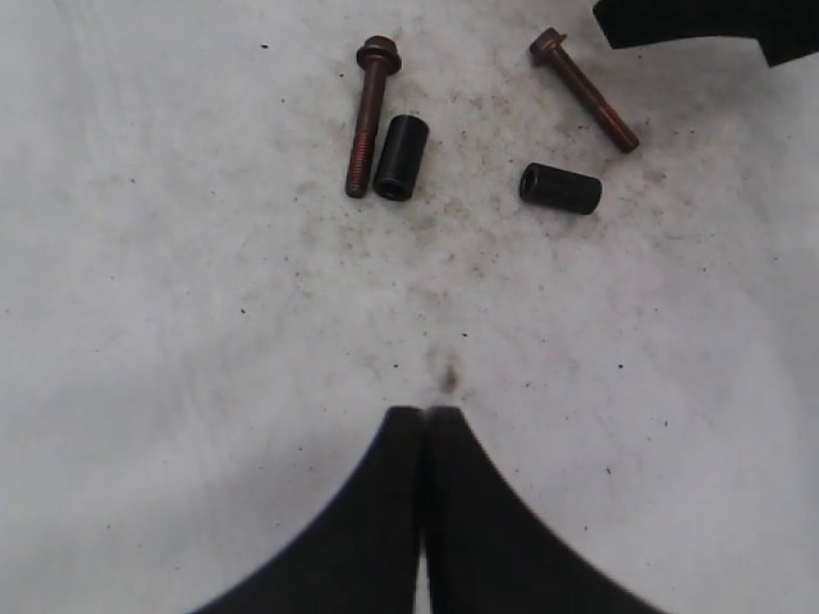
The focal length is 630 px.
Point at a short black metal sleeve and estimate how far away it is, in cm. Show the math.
Location: (397, 175)
Edge pixels: (390, 198), (413, 117)
Apparent size = sqrt((413 - 390)**2 + (198 - 117)**2) = 84 px
True size ~ 3.8 cm
Distance = focal length * true size / apparent size = 630 * 3.8 / 84 = 28.5 cm
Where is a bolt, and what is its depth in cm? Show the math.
Location: (547, 50)
Edge pixels: (540, 36), (620, 150)
Apparent size = sqrt((620 - 540)**2 + (150 - 36)**2) = 139 px
True size ~ 7.1 cm
Distance = focal length * true size / apparent size = 630 * 7.1 / 139 = 32.2 cm
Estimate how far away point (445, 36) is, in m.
0.316
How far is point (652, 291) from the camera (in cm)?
30.5
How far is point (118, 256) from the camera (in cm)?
23.2
